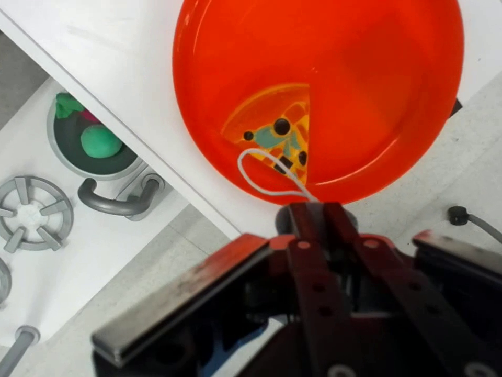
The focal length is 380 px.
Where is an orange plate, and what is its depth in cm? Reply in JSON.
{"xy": [367, 53], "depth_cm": 25.3}
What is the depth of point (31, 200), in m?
0.657
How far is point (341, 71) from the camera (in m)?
0.256
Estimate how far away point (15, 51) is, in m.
1.020
